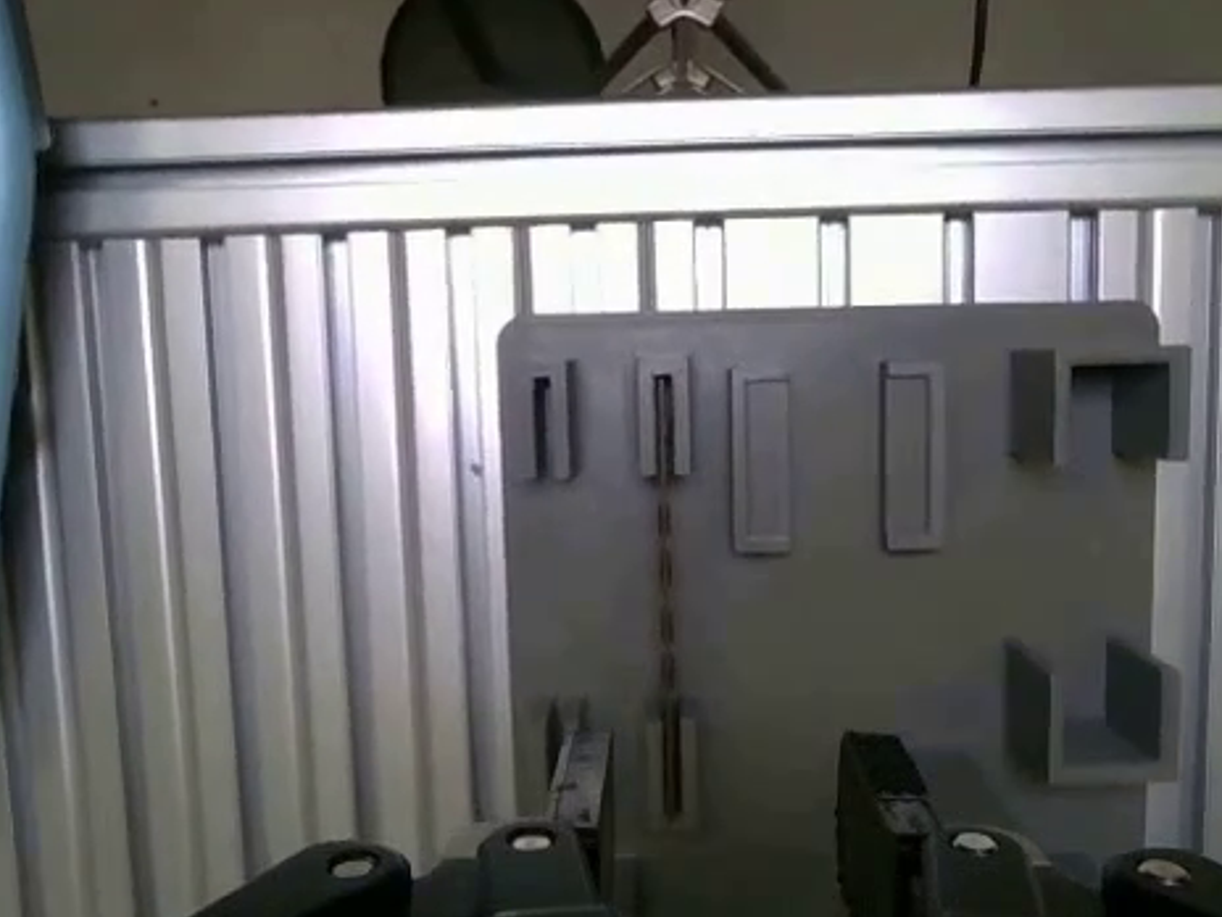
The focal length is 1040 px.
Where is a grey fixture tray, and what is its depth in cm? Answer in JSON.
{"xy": [915, 486], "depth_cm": 32.2}
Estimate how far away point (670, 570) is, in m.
0.331
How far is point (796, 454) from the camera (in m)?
0.326
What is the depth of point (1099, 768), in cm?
30.1
